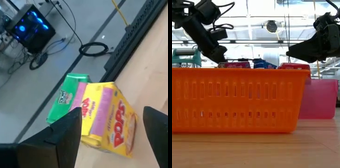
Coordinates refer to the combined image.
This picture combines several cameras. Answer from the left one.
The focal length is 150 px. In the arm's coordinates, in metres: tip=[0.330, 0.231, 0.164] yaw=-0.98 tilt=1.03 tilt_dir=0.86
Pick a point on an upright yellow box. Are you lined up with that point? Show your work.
Upright yellow box: pixel (107, 118)
Going straight down, the gripper lands at: (149, 154)
Offset right in the picture ≈ -0.023 m
Offset up in the picture ≈ 0.020 m
Picture right, in the arm's axes = (cos(yaw), sin(yaw)) = (cos(-0.98), sin(-0.98)) = (0.557, -0.830)
Picture up, in the arm's axes = (-sin(yaw), cos(yaw)) = (0.830, 0.557)
Move = offset right * picture right + offset up * picture up = -0.023 * (0.557, -0.830) + 0.020 * (0.830, 0.557) = (0.004, 0.030) m
Target = tip + move = (0.330, 0.231) + (0.004, 0.030) = (0.334, 0.261) m
Distance to move = sqrt(0.004^2 + 0.030^2) = 0.030 m
Lined up (within 0.02 m)? 0.030 >= 0.02, so no
